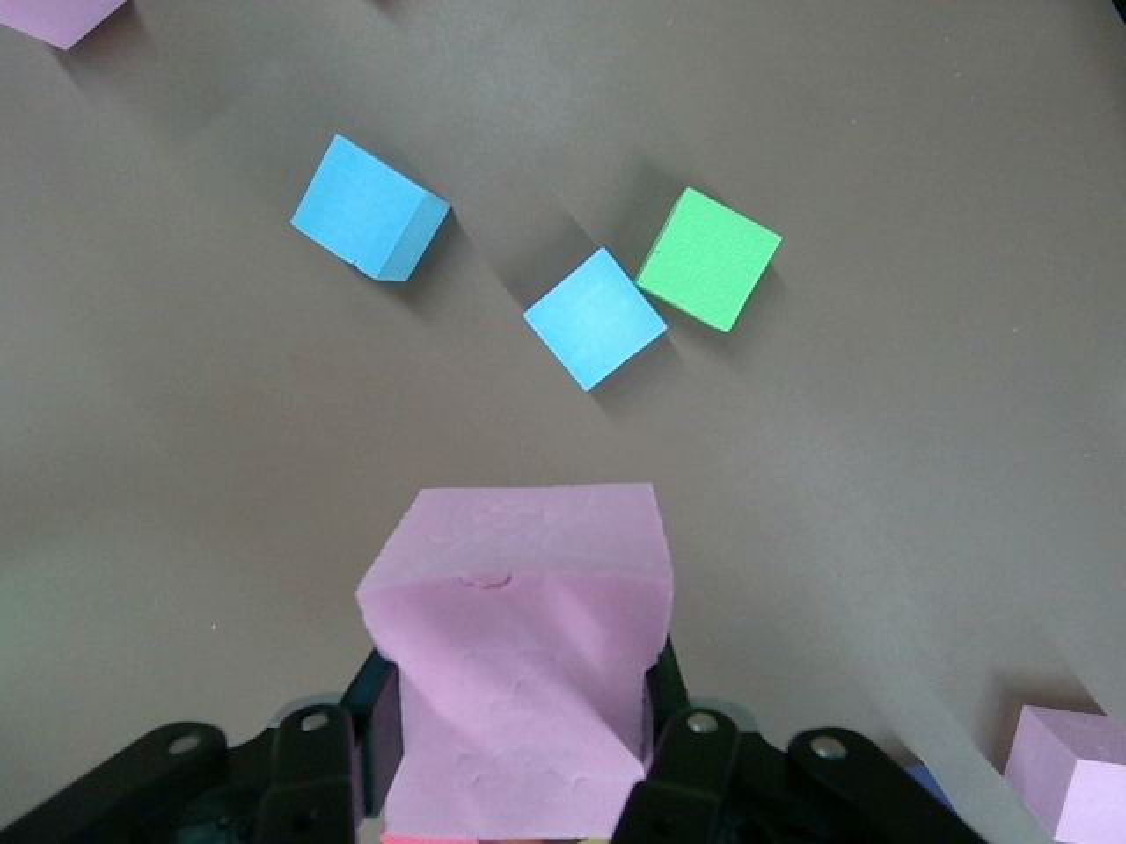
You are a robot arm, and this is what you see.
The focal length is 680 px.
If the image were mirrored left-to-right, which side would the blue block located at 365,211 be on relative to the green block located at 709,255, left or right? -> right
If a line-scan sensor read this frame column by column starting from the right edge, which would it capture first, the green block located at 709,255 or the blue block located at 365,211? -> the green block
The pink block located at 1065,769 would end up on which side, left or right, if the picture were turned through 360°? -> right
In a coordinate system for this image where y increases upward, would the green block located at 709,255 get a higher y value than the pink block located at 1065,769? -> yes
